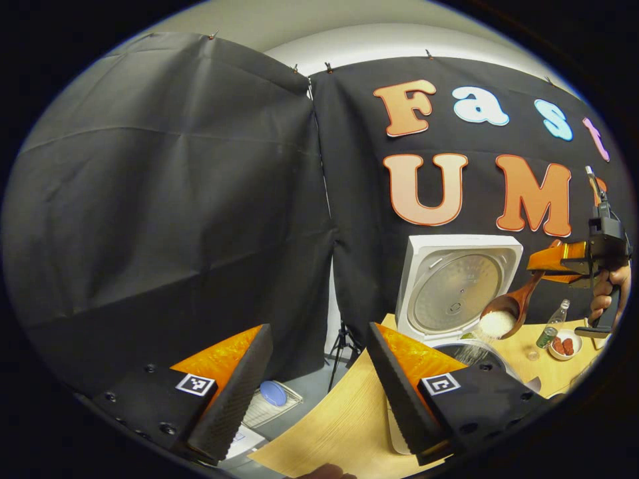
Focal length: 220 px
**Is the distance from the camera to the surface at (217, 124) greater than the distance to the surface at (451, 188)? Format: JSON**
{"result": false}

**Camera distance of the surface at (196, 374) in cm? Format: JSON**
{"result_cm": 7.0}

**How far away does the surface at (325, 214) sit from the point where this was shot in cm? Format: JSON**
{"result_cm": 97.4}

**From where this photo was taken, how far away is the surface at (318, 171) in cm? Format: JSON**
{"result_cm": 93.8}

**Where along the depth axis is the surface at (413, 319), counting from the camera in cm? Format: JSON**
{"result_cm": 35.0}

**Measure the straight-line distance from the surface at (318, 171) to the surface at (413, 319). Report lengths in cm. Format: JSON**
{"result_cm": 81.2}

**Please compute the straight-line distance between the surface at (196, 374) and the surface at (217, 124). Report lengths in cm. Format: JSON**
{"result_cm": 67.8}

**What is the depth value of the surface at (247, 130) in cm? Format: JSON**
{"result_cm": 59.2}

